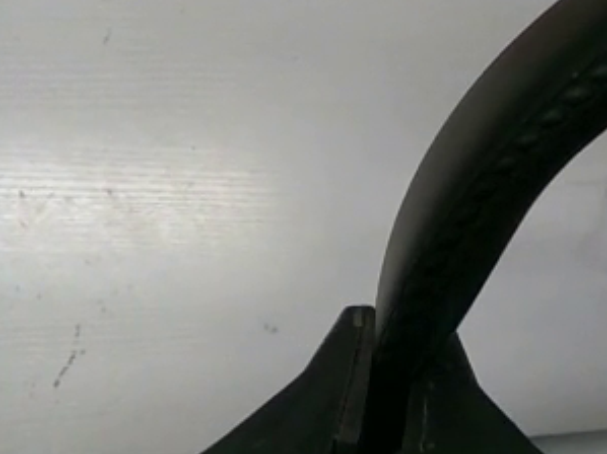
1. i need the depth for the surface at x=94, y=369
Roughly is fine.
21in
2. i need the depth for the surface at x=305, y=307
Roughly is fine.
21in
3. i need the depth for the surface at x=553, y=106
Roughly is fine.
4in
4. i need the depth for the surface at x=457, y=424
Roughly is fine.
4in
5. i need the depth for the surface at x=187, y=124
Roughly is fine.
21in
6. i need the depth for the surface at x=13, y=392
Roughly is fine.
20in
